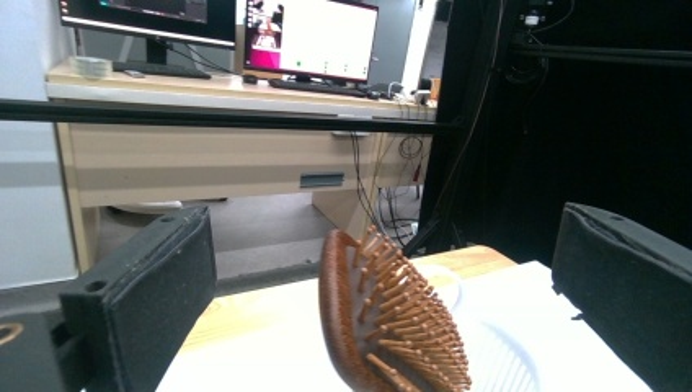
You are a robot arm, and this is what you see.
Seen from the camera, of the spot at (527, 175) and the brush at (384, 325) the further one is the spot at (527, 175).
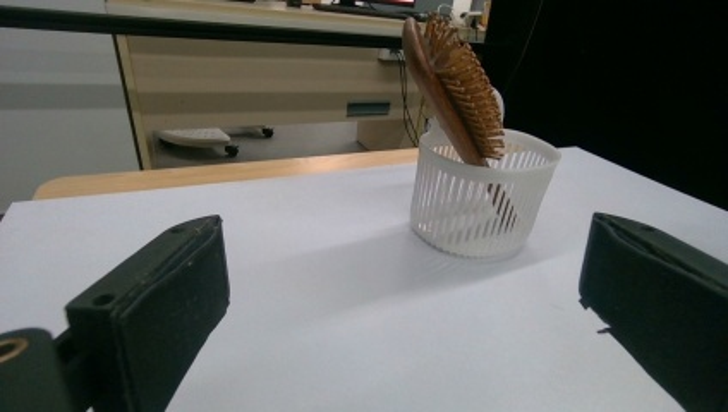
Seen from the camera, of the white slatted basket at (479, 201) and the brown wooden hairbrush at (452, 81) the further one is the white slatted basket.
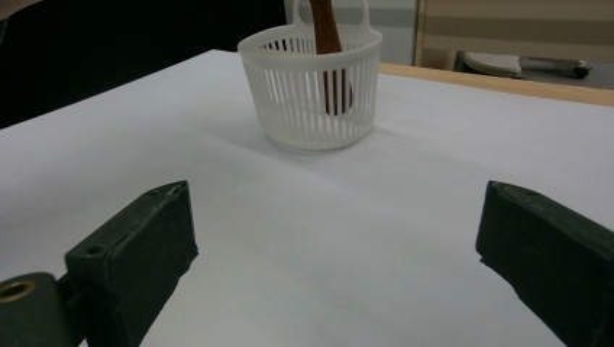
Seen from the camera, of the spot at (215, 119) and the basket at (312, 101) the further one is the spot at (215, 119).
